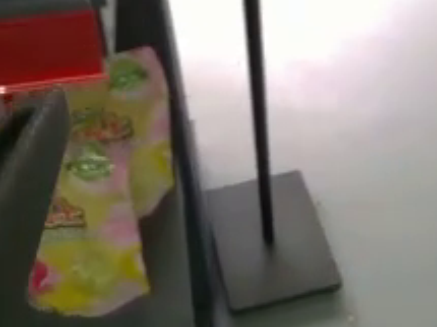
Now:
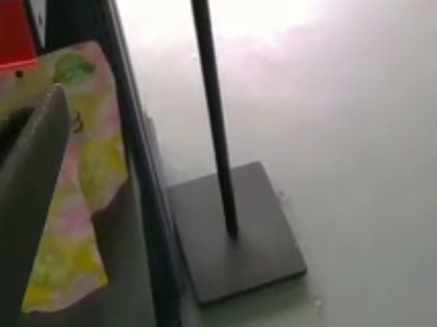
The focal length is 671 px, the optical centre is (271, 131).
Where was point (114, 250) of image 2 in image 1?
[157, 258]
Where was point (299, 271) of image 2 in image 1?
[334, 284]
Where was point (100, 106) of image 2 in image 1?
[151, 113]
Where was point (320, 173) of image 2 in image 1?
[358, 185]
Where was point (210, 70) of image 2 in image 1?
[257, 75]
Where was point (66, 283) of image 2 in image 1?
[108, 289]
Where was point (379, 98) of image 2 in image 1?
[422, 112]
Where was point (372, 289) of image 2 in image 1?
[407, 307]
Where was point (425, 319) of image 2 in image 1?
out of view
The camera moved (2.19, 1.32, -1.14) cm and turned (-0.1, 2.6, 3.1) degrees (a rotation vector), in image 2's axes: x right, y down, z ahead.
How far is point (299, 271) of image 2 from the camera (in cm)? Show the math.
Match in image 1: (334, 284)
Lens distortion: small
Without the rotation = (334, 284) rotated by (0.1, -2.6, -3.1) degrees = (311, 279)
Parallax in x = 311 - 299 = 12 px
Pixels from centre = 311 - 271 = 40 px
Depth = (focal length × move right - pixels from centre × move ahead) / parallax = (671 × 2.19 - 40 × (-1.14)) / 12 = (1469.49 - (-45.6)) / 12 = 1515.09 / 12 = 126.3 cm
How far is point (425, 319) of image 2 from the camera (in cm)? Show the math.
Match in image 1: out of view, so can't triangulate
Estimated depth ≈ 126.7 cm
